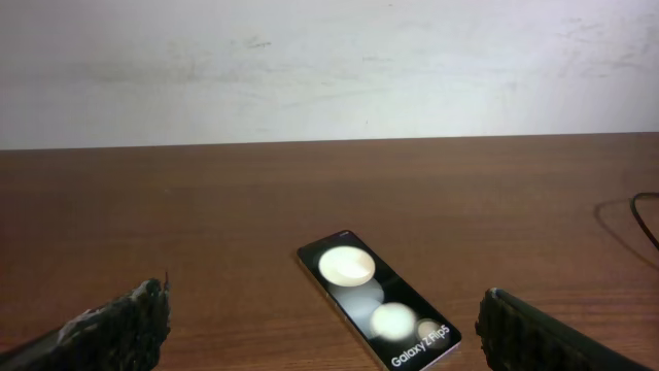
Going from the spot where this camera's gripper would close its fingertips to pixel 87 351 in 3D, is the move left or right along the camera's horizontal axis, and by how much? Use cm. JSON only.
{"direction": "left", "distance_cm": 4.7}

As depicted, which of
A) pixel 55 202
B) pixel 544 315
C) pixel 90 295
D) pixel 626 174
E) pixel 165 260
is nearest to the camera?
pixel 544 315

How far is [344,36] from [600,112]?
53.1cm

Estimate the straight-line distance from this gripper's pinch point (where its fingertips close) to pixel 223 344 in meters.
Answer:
0.216

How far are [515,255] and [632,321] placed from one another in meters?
0.105

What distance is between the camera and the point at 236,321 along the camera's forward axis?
289mm

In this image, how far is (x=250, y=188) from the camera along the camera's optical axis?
48.3 centimetres

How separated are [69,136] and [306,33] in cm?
44.6

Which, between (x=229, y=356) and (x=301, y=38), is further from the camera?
(x=301, y=38)

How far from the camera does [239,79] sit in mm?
558

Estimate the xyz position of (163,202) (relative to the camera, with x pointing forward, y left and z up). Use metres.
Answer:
(0.450, 0.225, -0.022)

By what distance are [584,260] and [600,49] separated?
0.450 meters

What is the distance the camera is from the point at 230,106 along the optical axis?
0.579 meters

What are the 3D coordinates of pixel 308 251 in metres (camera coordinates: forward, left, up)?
(0.364, 0.023, -0.071)

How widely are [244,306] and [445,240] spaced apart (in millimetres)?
230

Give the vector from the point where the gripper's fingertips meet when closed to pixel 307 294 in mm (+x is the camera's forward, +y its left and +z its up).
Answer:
(220, 20, -68)

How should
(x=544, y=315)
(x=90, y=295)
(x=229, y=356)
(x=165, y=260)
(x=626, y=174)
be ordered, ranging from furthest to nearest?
(x=626, y=174) > (x=165, y=260) > (x=90, y=295) > (x=229, y=356) > (x=544, y=315)

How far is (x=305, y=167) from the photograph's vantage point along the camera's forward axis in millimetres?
539

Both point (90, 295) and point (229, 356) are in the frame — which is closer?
point (229, 356)

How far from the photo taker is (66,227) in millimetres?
402

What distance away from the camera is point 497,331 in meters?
0.090

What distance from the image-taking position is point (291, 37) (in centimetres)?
53.3

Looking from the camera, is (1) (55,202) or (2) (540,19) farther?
(2) (540,19)

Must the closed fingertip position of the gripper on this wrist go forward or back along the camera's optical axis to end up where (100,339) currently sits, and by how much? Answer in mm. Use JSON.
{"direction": "back", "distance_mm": 27}

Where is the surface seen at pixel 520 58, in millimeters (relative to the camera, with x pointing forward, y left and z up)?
(584, -337, 226)

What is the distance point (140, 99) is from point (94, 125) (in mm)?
98

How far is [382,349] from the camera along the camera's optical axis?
265mm
